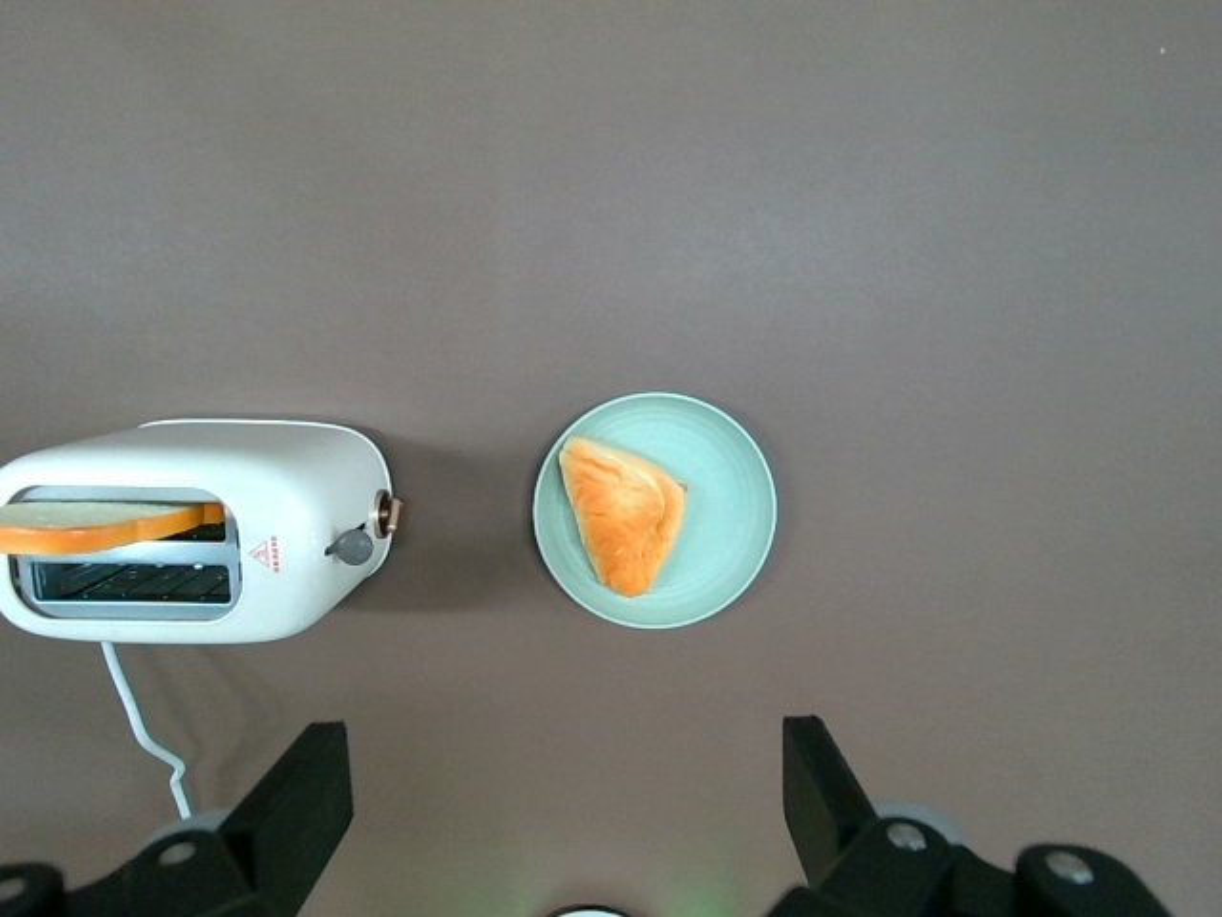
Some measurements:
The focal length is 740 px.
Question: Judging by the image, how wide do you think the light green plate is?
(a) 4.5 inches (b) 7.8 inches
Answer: b

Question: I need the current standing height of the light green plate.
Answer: 0.6 inches.

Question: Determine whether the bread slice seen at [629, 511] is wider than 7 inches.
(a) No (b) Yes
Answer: a

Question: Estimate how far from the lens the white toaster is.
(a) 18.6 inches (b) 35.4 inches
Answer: a

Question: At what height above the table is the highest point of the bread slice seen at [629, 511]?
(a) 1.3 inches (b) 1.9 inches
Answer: b

